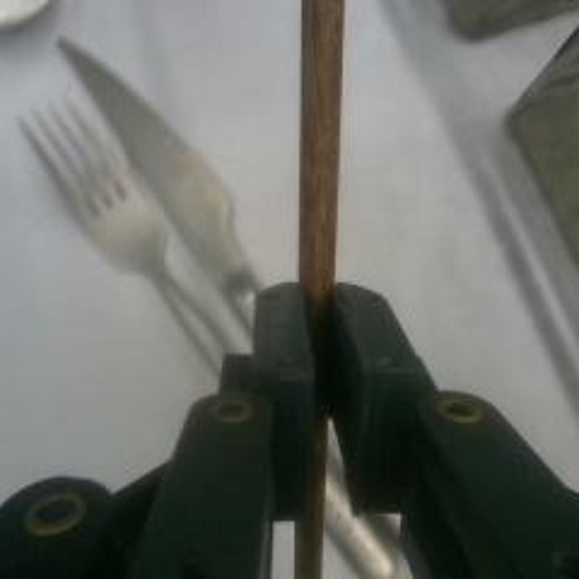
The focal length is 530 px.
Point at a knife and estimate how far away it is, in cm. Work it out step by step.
Position in the image: (170, 170)
Edges: (150, 187), (199, 156)
Size in pixels = √((199 - 150)² + (187 - 156)²) = 58 px
True size ≈ 2.2 cm
Depth = focal length × true size / size in pixels = 530 × 2.2 / 58 = 20.1 cm
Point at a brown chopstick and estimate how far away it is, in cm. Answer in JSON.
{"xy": [319, 145], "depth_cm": 8.4}
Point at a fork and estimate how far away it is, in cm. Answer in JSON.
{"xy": [109, 223], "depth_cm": 18.9}
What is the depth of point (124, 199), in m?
0.191
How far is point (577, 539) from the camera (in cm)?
4.8
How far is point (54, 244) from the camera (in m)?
0.188
